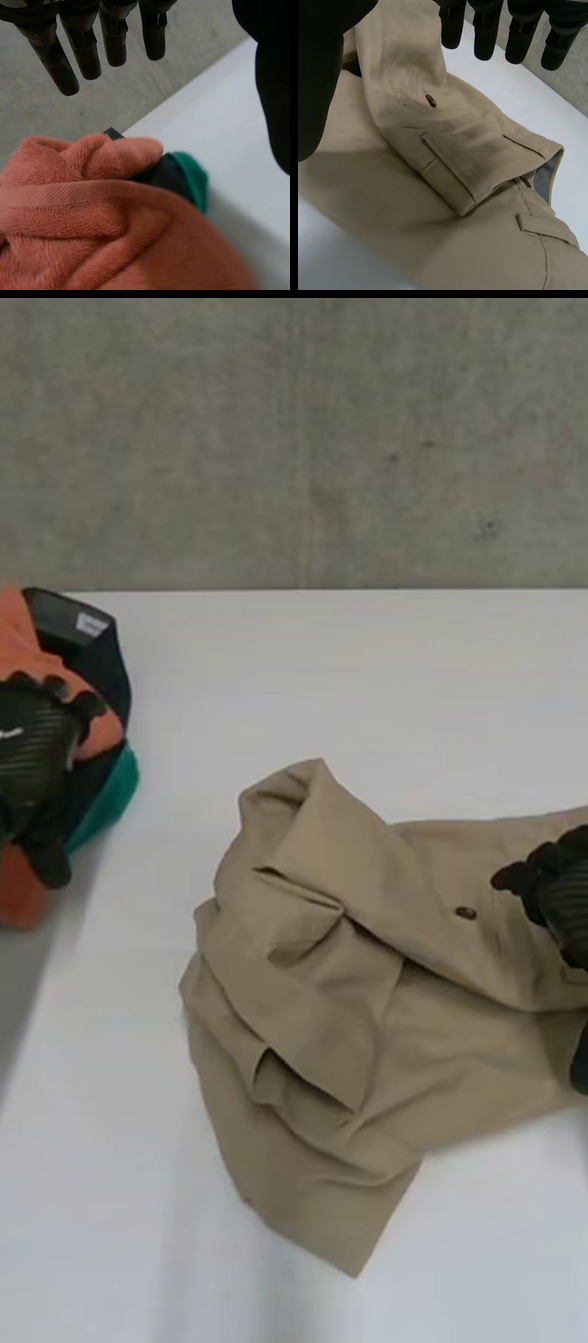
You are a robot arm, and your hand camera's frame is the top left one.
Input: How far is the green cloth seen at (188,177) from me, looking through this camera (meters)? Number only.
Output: 0.228
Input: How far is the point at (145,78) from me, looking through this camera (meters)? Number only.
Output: 0.617
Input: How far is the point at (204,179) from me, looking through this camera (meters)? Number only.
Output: 0.236
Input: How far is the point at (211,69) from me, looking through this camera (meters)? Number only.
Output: 0.631
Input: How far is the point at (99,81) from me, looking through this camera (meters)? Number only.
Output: 0.586
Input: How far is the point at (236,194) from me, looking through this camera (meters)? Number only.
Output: 0.206
